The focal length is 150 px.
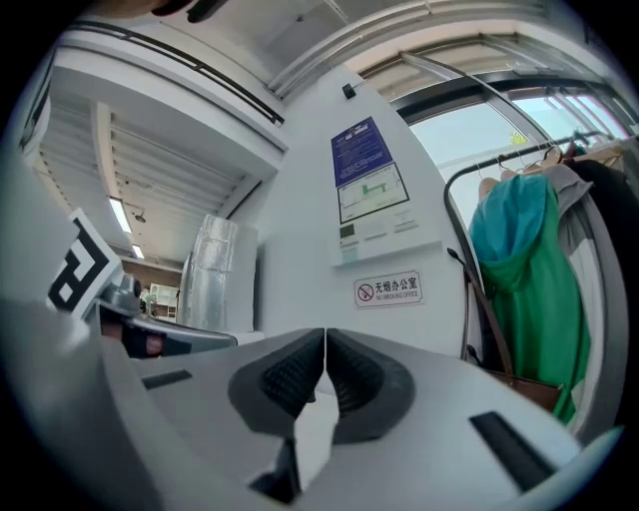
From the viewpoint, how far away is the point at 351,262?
585 millimetres

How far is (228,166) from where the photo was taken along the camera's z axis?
1.539 meters

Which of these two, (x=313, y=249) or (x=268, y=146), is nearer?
(x=313, y=249)

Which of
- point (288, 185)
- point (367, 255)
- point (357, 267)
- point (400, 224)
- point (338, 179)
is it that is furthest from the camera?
point (288, 185)

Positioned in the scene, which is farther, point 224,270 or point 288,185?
point 288,185

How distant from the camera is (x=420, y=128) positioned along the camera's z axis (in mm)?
888

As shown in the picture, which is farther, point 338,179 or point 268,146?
point 268,146

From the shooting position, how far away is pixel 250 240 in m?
0.962

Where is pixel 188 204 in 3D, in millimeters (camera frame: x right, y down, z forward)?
(-2316, -862, 2017)

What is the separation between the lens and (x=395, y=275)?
499mm

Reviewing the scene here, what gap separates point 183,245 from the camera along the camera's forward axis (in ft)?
11.281

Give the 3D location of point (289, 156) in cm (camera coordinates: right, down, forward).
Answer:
(-33.1, -96.9, 131.9)

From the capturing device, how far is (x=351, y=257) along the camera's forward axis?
577mm

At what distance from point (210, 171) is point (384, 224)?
86.52 inches

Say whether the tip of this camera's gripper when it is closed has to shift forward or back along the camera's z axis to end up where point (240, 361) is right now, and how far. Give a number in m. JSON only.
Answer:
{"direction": "back", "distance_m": 0.054}

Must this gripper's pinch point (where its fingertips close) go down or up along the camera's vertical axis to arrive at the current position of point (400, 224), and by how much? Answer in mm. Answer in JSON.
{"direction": "up", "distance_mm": 157}

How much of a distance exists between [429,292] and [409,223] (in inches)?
9.42

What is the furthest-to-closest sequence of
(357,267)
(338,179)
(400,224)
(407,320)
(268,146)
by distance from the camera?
(268,146) → (338,179) → (357,267) → (400,224) → (407,320)

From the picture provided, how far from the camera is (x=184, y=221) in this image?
2437 mm

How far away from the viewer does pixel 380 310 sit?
1.635 ft

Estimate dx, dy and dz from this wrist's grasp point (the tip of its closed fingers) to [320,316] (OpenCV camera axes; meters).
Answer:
(0.000, 0.230, 0.540)

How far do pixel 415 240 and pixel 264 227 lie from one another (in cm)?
112.0

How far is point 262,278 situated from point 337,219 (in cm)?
68.9

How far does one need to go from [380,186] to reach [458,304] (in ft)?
1.688

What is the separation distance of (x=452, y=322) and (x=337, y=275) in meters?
0.456

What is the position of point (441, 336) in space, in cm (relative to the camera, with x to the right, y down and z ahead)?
(36.1, 25.2, 35.1)

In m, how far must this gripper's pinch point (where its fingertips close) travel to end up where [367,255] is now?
0.467
